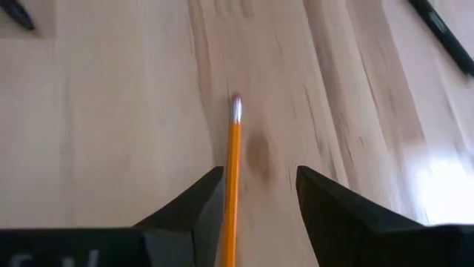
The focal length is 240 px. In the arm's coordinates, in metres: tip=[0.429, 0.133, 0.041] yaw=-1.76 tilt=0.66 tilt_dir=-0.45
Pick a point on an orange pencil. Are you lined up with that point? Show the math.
Orange pencil: at (233, 148)
Spot straight below the gripper: (243, 181)
Gap right in the image: about -0.008 m
Gap up in the image: about 0.020 m
Image right, in the arm's axes = (cos(yaw), sin(yaw)) = (cos(-1.76), sin(-1.76)) = (-0.188, -0.982)
Image up, in the arm's axes = (-sin(yaw), cos(yaw)) = (0.982, -0.188)
Move = gap right * image right + gap up * image up = -0.008 * (-0.188, -0.982) + 0.020 * (0.982, -0.188) = (0.021, 0.004) m
Target = tip + move = (0.429, 0.133) + (0.021, 0.004) = (0.450, 0.137) m
Distance to move = sqrt(0.021^2 + 0.004^2) = 0.021 m
Lined up (within 0.02 m)? 0.021 >= 0.02, so no
